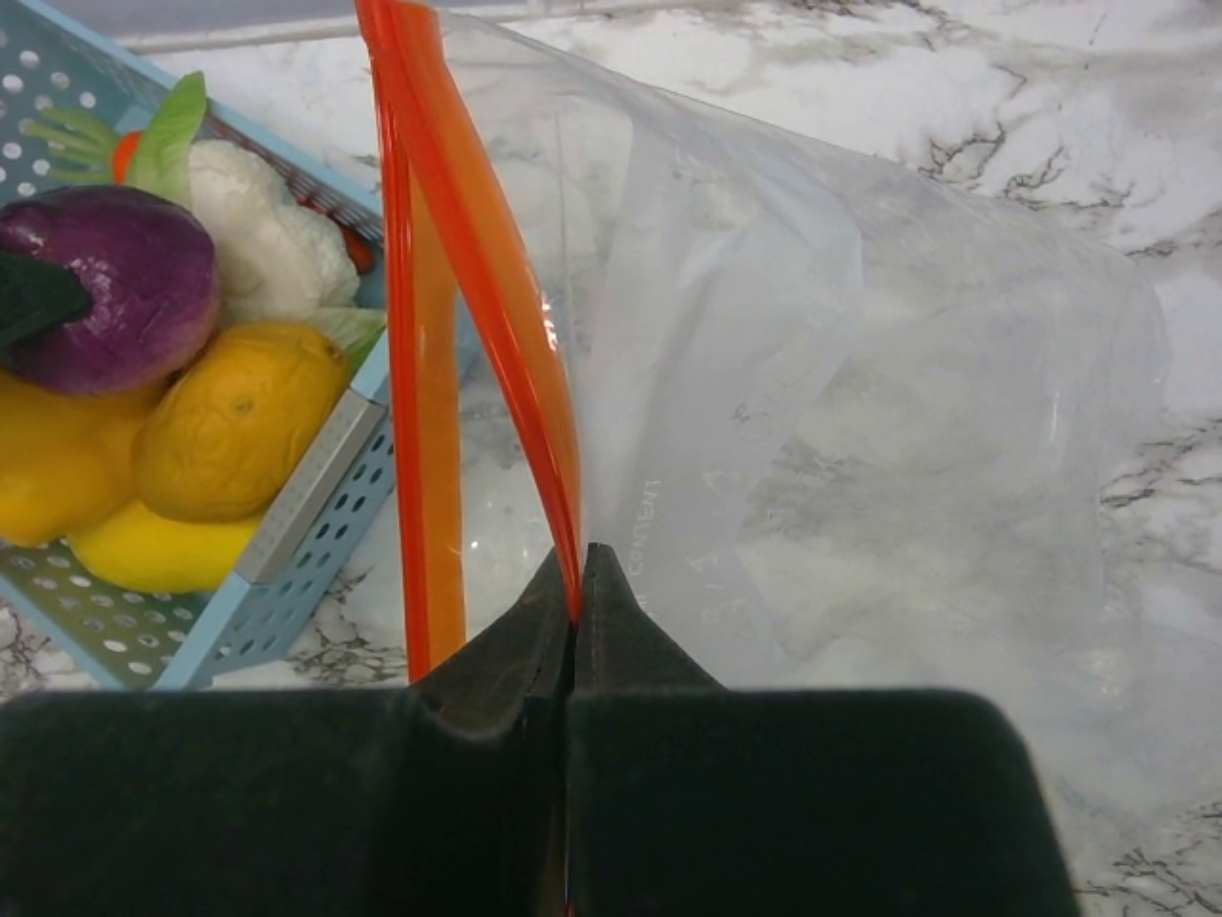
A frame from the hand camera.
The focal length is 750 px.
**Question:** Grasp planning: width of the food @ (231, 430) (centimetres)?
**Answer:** From the image, the width of the food @ (231, 430) is estimated at 5 centimetres.

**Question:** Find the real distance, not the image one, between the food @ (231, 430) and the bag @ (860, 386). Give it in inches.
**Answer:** As the crow flies, the food @ (231, 430) to the bag @ (860, 386) is 10 inches.

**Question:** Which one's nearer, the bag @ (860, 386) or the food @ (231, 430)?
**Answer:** Of the bag @ (860, 386) and the food @ (231, 430), the one in front from the camera's view is the food.

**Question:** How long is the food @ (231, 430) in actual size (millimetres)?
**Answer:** Judging from the image, the food @ (231, 430) is about 84 millimetres long.

